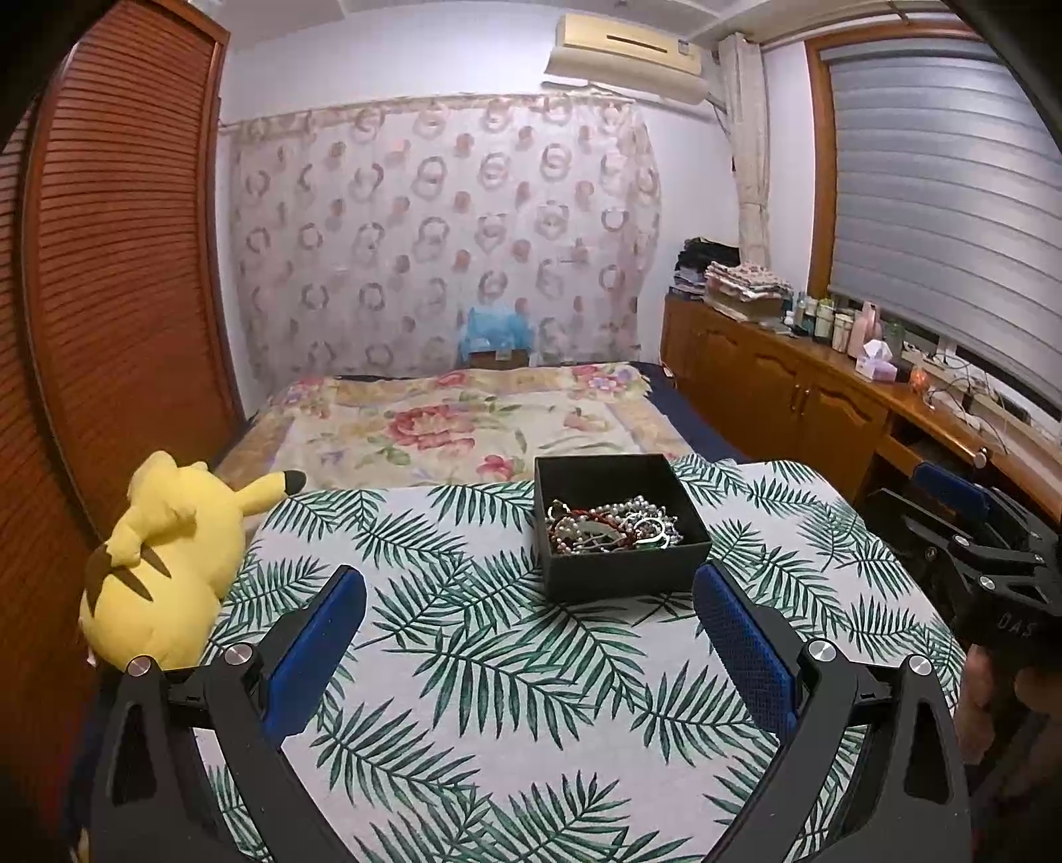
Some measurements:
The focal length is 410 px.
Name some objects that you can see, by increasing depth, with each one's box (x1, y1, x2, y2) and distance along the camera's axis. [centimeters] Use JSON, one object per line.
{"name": "floral bedspread", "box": [207, 455, 963, 863], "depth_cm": 22.4}
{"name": "beaded jewelry", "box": [546, 495, 682, 554], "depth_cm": 35.4}
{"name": "black open box", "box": [534, 454, 710, 601], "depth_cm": 39.5}
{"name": "pink bottle", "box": [848, 301, 881, 358], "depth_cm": 110.3}
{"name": "wooden cabinet", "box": [795, 372, 888, 501], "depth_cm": 111.1}
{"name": "floral bedspread", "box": [216, 363, 690, 489], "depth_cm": 119.3}
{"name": "wooden cabinet", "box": [728, 334, 808, 461], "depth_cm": 145.2}
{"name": "stack of folded cloth", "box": [704, 262, 791, 321], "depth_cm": 152.0}
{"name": "patterned curtain", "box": [231, 94, 660, 390], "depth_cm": 178.8}

